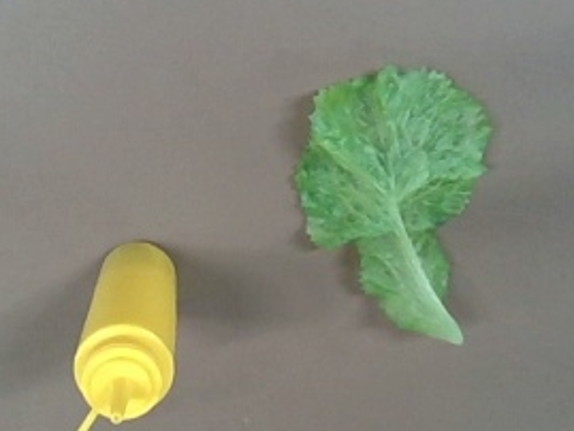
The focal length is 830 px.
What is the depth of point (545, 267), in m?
0.527
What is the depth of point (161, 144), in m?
0.503
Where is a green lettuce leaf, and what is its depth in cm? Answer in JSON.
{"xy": [391, 167], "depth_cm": 48.5}
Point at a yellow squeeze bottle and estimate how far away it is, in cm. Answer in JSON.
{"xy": [124, 357], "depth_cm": 38.1}
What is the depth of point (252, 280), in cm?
52.9
